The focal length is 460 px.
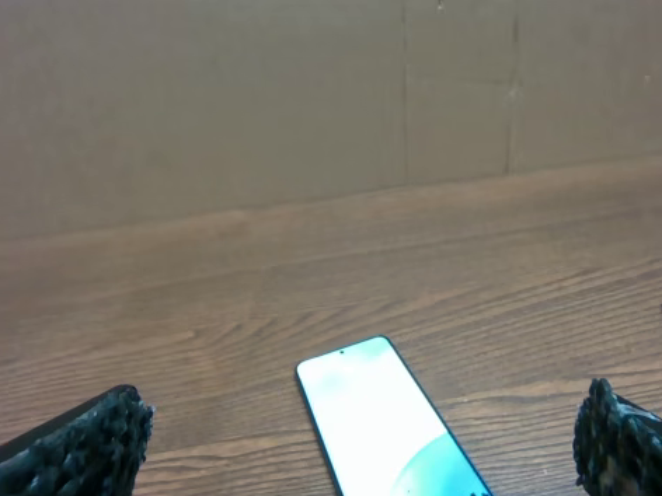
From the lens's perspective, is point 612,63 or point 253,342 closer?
point 253,342

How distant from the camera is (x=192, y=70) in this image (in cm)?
54.9

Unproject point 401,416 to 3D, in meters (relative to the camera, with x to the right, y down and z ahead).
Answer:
(0.045, 0.108, 0.287)

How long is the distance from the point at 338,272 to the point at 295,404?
0.17m

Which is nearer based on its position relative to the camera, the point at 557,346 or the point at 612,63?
the point at 557,346

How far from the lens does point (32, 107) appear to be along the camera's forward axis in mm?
554

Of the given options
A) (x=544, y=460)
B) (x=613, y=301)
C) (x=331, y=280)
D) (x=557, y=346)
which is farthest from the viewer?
(x=331, y=280)

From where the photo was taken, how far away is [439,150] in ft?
2.02

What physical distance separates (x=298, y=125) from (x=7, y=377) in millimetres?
395

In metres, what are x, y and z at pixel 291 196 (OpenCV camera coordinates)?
(-0.053, -0.070, 0.629)

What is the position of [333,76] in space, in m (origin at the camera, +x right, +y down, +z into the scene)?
(0.004, -0.211, 0.563)

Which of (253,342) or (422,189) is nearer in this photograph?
(253,342)

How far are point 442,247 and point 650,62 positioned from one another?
41.8 cm

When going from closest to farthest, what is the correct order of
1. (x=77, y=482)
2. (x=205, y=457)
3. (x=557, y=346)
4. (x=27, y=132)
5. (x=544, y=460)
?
(x=77, y=482) < (x=544, y=460) < (x=205, y=457) < (x=557, y=346) < (x=27, y=132)

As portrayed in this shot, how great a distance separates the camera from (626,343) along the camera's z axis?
1.061 feet

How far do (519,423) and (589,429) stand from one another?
0.21 metres

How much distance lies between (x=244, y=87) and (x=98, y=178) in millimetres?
218

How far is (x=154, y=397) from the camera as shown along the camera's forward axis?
341 millimetres

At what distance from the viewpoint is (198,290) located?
1.510 feet

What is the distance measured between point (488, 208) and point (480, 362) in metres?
0.27

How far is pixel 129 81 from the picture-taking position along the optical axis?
549 mm

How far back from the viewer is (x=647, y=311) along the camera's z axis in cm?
35.0

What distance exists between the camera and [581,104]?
60.2 centimetres
